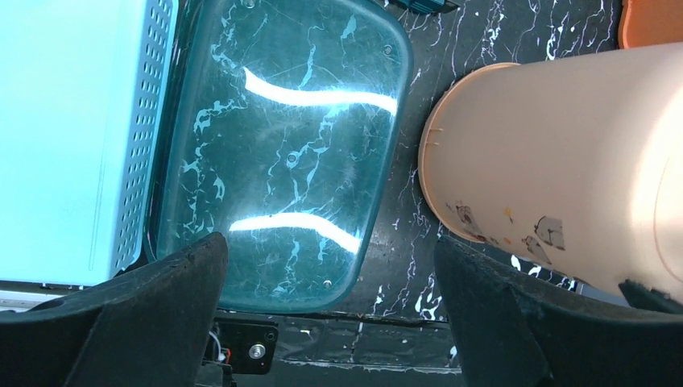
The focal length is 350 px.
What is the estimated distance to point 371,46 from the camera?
404 millimetres

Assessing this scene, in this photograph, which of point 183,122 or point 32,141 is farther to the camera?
point 183,122

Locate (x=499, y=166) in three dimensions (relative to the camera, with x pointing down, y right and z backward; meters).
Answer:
(-0.028, 0.153, -0.323)

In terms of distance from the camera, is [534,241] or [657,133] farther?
[534,241]

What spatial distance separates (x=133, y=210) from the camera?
343 mm

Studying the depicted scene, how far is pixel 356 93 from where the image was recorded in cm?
41.0

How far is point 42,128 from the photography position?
10.41 inches

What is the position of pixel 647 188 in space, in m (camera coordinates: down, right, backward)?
(-0.006, 0.204, -0.225)

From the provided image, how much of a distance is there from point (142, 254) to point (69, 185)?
12.8 centimetres

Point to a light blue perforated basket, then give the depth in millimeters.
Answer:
[64,138], 270 millimeters

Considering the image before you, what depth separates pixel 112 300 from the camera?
0.07 meters

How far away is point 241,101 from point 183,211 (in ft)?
0.45

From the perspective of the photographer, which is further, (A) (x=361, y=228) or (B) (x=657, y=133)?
(A) (x=361, y=228)

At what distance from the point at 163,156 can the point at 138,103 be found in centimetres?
7.8

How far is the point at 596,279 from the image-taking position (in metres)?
0.27

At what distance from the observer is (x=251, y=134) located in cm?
38.7

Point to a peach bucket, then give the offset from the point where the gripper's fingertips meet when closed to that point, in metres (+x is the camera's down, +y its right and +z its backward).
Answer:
(556,153), offset (-0.052, 0.177, -0.124)

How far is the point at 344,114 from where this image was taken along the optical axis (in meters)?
0.41

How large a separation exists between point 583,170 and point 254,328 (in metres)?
0.38

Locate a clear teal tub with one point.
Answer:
(282, 145)
